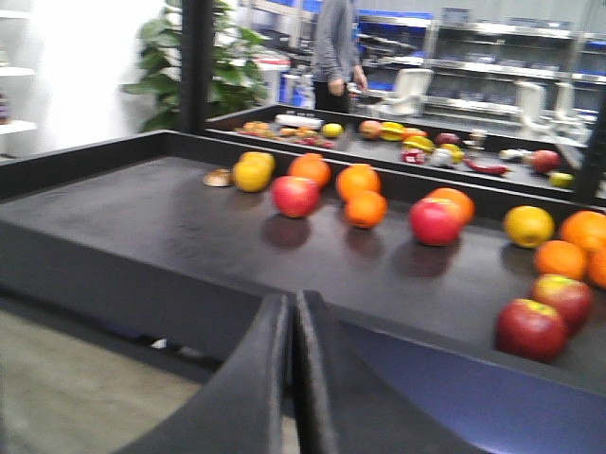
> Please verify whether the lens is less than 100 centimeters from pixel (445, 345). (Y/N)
Y
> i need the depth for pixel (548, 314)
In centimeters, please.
54.8 centimeters from the camera.
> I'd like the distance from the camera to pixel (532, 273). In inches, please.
Looks like 33.0 inches.
